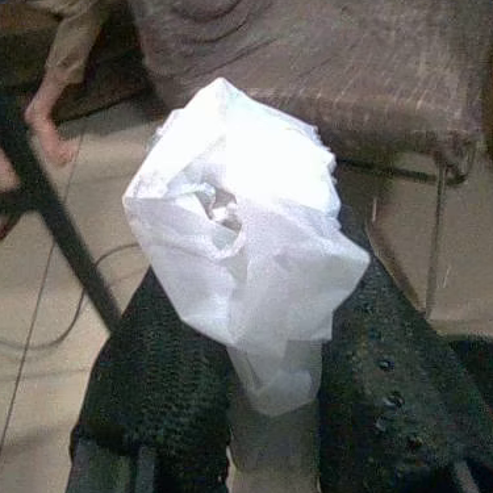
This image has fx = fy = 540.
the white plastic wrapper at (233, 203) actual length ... 3.6 centimetres
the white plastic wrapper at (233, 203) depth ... 6.6 centimetres
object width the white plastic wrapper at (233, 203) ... 2.5 centimetres
